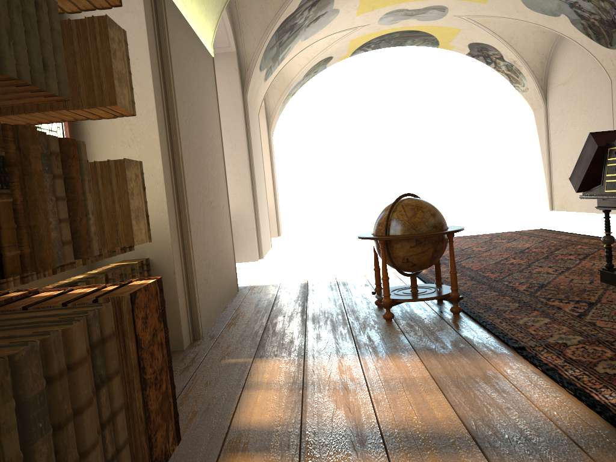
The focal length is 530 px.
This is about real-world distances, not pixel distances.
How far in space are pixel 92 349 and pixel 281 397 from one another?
295 cm

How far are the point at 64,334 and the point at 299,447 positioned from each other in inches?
93.6

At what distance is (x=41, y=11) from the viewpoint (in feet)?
4.31

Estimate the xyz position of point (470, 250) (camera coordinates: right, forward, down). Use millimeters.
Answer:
(3507, 11539, 192)

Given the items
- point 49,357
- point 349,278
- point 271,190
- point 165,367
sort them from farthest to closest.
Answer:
1. point 271,190
2. point 349,278
3. point 165,367
4. point 49,357

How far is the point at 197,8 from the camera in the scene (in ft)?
25.0

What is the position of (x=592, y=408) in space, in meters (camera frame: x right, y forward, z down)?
(1.81, 3.39, 1.06)

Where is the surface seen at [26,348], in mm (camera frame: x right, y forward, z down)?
(-544, 1030, 205)

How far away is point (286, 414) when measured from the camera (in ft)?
12.4

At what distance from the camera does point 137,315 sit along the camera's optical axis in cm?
157

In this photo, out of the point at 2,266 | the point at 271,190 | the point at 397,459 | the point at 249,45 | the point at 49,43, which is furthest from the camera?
the point at 271,190

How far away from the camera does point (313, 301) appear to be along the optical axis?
303 inches

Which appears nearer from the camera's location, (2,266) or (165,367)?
(2,266)

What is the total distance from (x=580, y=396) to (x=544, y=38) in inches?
769

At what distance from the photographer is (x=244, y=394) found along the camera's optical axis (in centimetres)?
423

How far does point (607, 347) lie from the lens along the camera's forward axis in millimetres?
4449

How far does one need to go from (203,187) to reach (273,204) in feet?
46.7

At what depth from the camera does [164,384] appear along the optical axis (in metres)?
1.76

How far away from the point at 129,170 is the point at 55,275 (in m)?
3.80

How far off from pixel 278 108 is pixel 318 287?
1411cm

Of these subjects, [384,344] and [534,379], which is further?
[384,344]

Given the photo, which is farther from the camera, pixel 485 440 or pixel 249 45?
pixel 249 45

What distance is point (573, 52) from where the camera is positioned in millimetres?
18886
